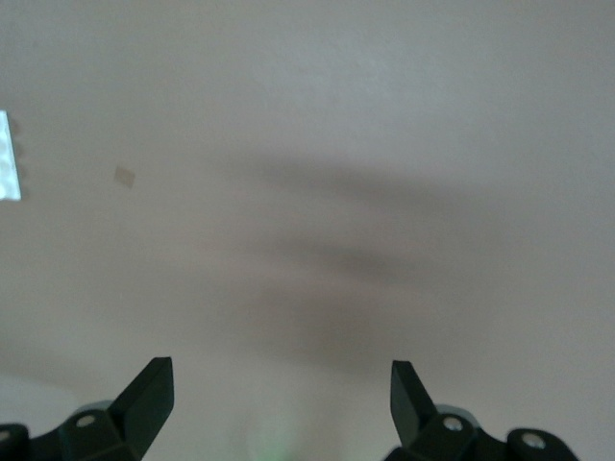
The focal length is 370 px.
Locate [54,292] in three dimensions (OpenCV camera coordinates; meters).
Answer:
(-0.422, 0.100, 0.608)

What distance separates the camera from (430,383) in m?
0.569

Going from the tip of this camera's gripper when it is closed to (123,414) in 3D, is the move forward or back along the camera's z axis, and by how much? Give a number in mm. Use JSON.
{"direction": "back", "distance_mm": 51}

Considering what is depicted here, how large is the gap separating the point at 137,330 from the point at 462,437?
2.018 feet

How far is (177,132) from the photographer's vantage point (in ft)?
1.661

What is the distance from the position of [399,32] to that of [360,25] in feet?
0.152

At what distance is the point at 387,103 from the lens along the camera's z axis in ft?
1.518

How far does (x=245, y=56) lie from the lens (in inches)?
18.41

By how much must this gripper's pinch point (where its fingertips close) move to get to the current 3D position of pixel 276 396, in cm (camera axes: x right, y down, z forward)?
(-4.5, 21.2, 44.9)

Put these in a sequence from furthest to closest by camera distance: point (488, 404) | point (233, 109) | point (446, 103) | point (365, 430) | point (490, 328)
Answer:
point (365, 430) > point (488, 404) > point (490, 328) > point (233, 109) > point (446, 103)

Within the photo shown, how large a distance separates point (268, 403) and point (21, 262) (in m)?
0.465

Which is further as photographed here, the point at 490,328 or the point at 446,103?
the point at 490,328

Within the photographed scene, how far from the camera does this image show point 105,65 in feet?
1.616

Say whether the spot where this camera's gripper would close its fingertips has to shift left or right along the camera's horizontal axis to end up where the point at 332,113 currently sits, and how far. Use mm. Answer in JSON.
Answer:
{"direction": "right", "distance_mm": 39}

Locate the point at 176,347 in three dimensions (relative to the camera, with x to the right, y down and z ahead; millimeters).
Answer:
(-220, 190, 609)

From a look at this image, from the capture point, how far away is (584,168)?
45.5 cm

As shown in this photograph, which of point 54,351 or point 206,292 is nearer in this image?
point 206,292

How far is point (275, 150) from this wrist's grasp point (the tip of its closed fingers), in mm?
375

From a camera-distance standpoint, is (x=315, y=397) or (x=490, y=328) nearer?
(x=490, y=328)

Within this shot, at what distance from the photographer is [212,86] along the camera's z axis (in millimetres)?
483

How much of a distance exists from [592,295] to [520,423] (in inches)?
9.03

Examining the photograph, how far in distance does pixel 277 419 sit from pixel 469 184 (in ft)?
1.584

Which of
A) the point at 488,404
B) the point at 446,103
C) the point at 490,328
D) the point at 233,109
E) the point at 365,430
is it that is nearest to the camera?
the point at 446,103

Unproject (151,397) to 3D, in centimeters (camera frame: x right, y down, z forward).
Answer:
(-5.5, 5.8, 12.9)

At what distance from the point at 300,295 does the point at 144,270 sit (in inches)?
9.66

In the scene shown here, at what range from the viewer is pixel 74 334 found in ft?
2.062

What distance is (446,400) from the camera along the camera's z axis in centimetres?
57.4
